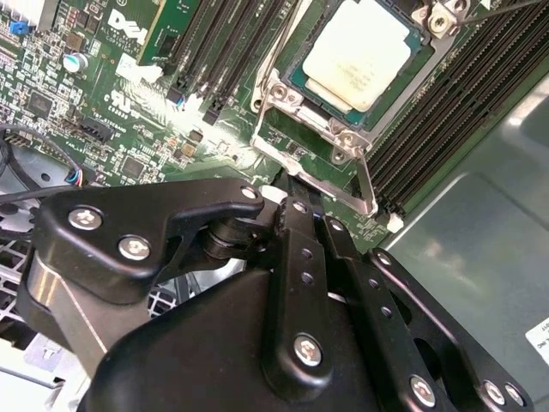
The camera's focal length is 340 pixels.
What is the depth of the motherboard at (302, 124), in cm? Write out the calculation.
Physical size ≈ 26.7 cm
Opposite edges: (21, 124), (490, 124)
Size in the image = 490 - 21 = 469 px
Depth = focal length * physical size / size in the image = 340 * 26.7 / 469 = 19.4 cm
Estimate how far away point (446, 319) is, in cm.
10.2
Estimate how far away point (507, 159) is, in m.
0.18
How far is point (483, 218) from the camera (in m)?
0.17
